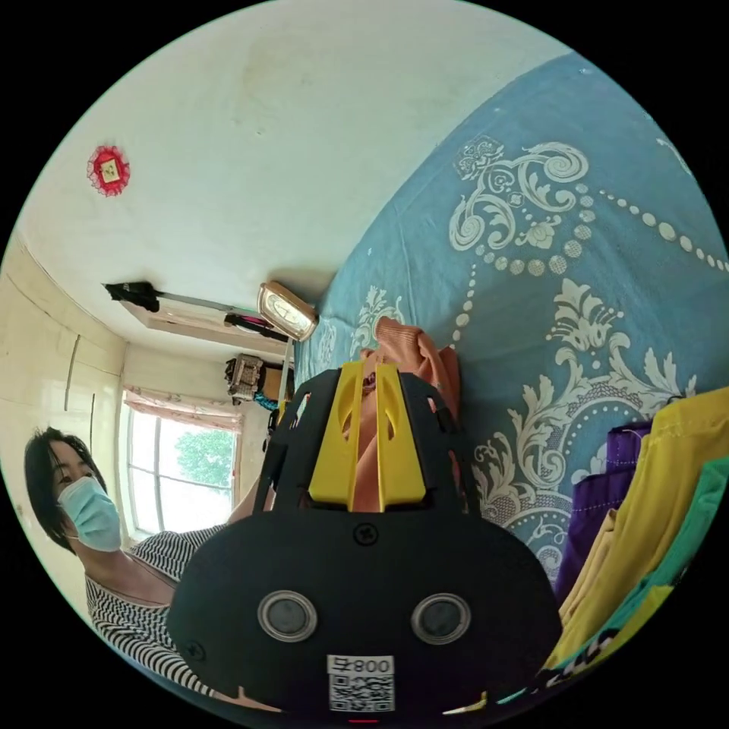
[request] How far off is the point at (510, 257) from whoever took this picture?
[reply] Approximately 21.6 centimeters.
[request] Identify the one closer to the camera: the point at (348, 297) or the point at (257, 386).
[reply] The point at (348, 297) is closer.
[request] What's the distance to the point at (220, 239) from the camera position?
[reply] Its depth is about 75.4 centimeters.
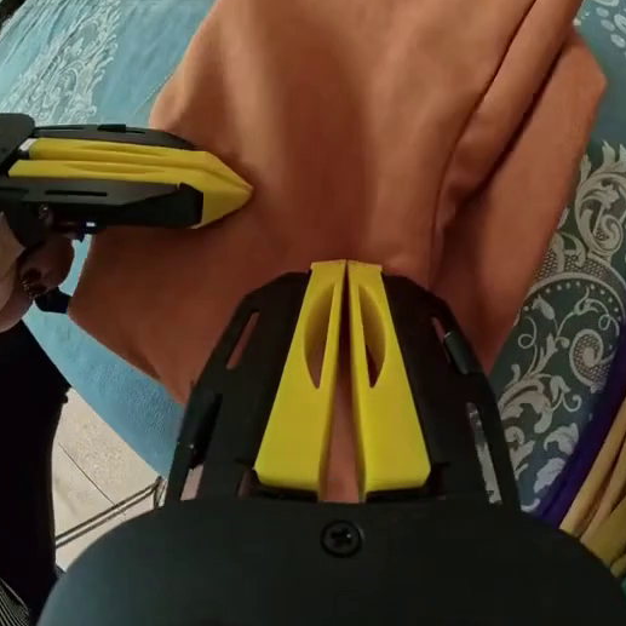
[request] How far off is the point at (616, 313) from whoever took this picture?
[reply] Approximately 20.0 centimeters.
[request] Identify the one closer to the camera: the point at (118, 394) or the point at (505, 382).
[reply] The point at (505, 382) is closer.
[request] What's the distance to the point at (576, 437) from the camera position?
[reply] Its depth is about 20.5 centimeters.
